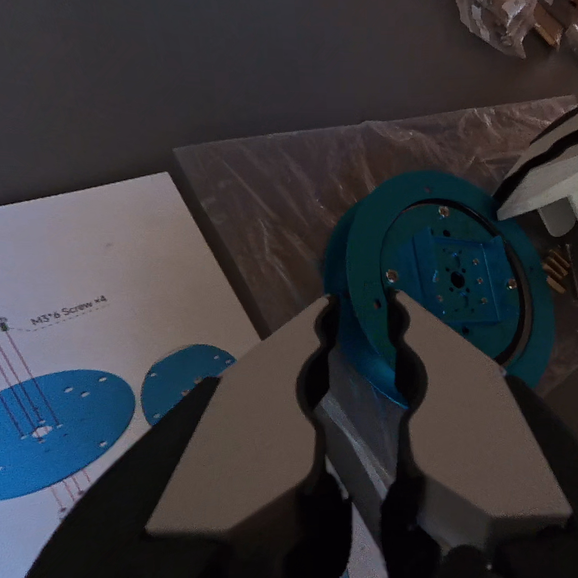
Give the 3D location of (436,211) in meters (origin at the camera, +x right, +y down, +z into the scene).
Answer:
(0.073, -0.037, 0.195)

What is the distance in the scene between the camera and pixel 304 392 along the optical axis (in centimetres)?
9.4

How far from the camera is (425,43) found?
0.271 m

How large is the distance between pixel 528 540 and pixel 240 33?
0.787 feet

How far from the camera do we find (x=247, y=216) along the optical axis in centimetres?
18.5

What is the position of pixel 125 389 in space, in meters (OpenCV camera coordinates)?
(-0.053, 0.035, 0.147)

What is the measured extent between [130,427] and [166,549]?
88 millimetres

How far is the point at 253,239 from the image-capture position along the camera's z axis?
18.1 centimetres

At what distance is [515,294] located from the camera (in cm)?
19.1

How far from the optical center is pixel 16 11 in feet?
0.624

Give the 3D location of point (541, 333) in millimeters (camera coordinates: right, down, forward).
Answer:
(129, 23, 187)

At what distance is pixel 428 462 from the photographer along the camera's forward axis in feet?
0.220

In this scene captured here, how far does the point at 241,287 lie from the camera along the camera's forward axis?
17.5 cm

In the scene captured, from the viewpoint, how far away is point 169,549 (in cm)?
6.1
